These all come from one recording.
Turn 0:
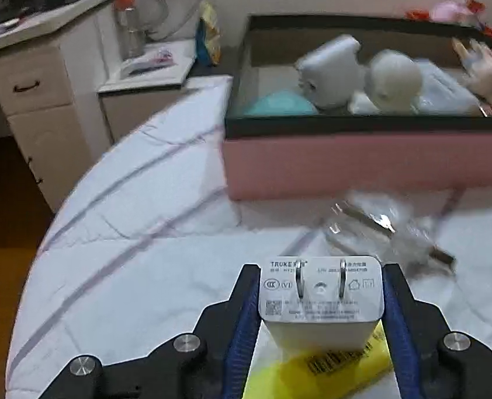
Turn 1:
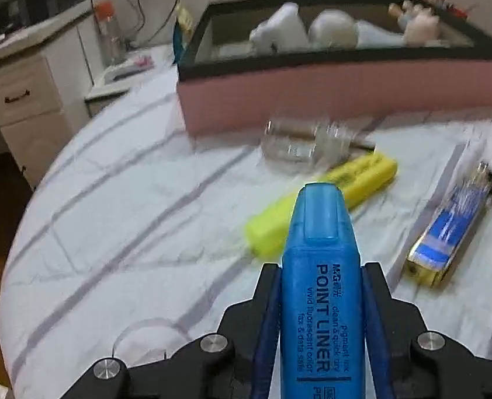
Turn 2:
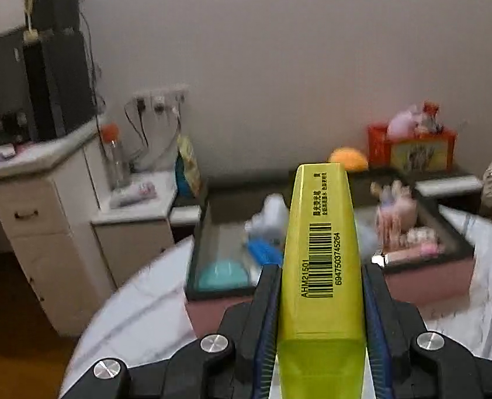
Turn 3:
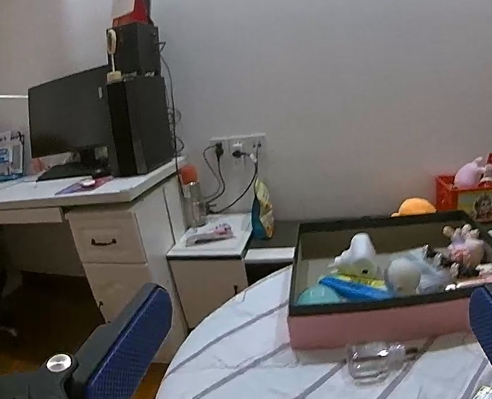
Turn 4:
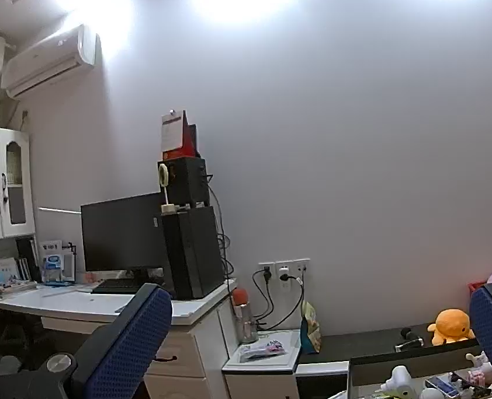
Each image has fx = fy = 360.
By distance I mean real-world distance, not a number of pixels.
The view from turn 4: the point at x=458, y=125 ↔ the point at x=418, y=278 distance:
72.8 centimetres
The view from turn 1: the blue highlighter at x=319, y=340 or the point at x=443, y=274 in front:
The blue highlighter at x=319, y=340
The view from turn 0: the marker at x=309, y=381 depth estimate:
12.7 centimetres
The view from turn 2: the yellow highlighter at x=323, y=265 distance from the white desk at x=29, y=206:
115.7 centimetres
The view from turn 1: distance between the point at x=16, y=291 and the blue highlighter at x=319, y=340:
18.2 centimetres
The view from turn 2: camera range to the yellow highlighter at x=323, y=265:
11.0 centimetres
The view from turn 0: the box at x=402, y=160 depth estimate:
20.1 centimetres
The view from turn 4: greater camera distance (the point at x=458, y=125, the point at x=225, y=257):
The point at x=225, y=257
